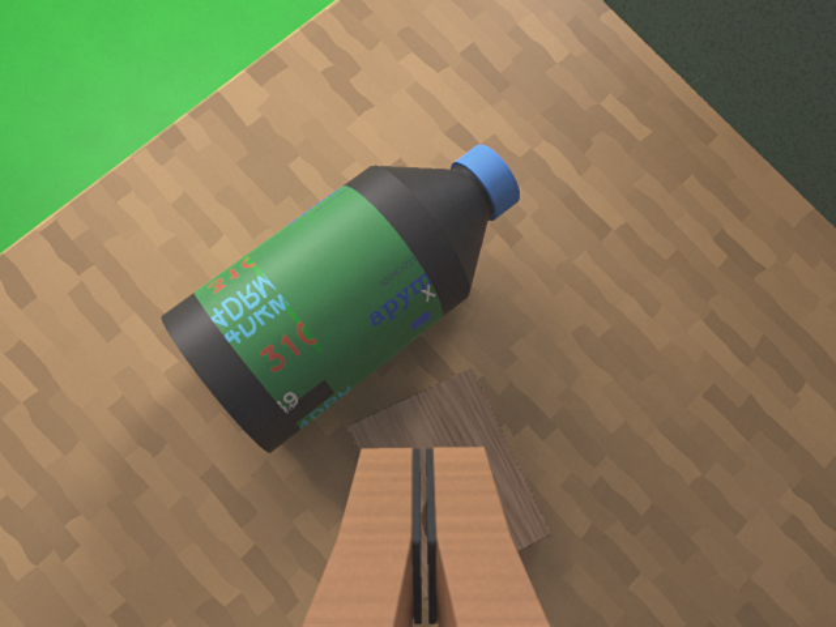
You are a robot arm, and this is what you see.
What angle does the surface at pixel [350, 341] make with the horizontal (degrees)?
41°
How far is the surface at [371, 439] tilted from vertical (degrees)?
90°
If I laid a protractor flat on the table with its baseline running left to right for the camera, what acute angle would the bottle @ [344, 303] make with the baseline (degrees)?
39°
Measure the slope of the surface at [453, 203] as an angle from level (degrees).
37°
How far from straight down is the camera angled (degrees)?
12°
